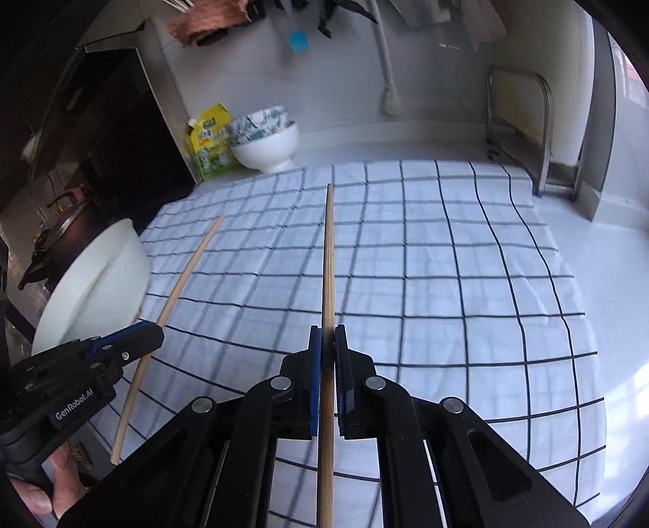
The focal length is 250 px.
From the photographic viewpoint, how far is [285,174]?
1.182ft

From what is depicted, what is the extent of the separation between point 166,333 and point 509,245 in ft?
1.186

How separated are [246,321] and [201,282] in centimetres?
9.6

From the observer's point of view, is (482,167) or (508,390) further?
(482,167)

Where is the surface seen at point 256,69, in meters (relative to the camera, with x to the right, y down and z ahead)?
(-0.143, -0.429, 0.367)

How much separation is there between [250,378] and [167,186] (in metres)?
0.613

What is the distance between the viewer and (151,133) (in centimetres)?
41.8

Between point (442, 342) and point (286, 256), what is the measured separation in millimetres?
172

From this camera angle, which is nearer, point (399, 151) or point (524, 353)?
point (524, 353)

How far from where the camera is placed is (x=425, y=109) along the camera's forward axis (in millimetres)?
372

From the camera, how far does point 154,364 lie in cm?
19.8

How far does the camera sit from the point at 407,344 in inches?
6.44

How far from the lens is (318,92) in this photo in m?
0.396

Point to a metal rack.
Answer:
[523, 134]

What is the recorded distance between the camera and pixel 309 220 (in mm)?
294

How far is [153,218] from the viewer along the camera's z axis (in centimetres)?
49.7

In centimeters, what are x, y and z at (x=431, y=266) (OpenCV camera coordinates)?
(9.2, -0.9, 20.3)

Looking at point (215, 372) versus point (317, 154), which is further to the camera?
point (317, 154)
